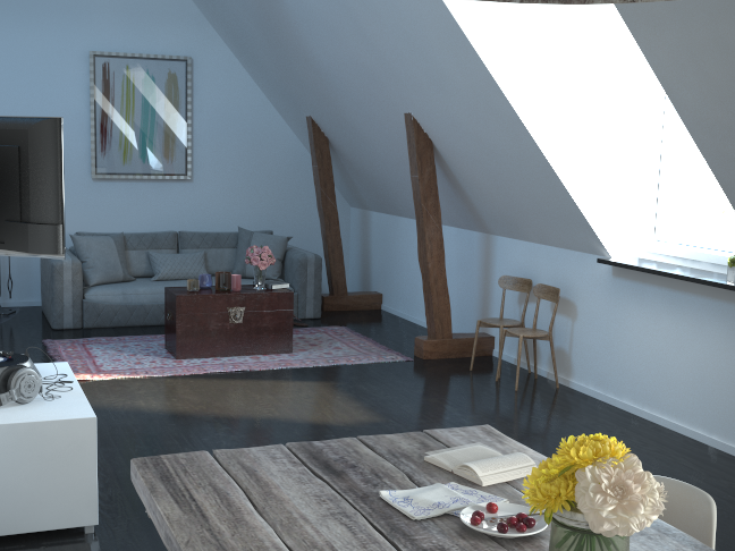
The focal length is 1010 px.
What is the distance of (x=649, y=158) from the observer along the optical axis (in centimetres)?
650

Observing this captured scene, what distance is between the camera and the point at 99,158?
9624mm

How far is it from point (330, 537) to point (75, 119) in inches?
316

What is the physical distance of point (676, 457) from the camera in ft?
18.0

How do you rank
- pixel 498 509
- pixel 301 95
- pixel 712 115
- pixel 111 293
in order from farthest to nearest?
1. pixel 301 95
2. pixel 111 293
3. pixel 712 115
4. pixel 498 509

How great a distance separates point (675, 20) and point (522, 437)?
2.51m

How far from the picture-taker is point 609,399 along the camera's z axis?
6.59m

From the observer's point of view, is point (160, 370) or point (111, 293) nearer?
point (160, 370)

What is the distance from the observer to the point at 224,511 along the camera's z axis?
238 centimetres

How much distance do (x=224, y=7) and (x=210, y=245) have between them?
2177mm

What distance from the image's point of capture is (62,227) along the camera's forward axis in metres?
4.49

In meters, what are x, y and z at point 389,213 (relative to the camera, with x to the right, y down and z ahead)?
(0.21, -0.60, 9.78)

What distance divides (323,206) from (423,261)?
2165 millimetres

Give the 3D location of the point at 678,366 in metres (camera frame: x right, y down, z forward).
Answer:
(1.84, 0.54, 5.98)

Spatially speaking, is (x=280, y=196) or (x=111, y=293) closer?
(x=111, y=293)

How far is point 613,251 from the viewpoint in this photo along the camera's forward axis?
6.55 m

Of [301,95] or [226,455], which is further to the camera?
[301,95]

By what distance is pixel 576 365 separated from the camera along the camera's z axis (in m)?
6.95

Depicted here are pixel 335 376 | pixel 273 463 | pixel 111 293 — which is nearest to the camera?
pixel 273 463

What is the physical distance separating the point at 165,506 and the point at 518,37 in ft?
14.4

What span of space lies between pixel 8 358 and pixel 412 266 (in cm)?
522

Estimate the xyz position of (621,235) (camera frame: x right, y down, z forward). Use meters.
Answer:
(1.64, -0.26, 6.56)

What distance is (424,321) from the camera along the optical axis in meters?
9.13
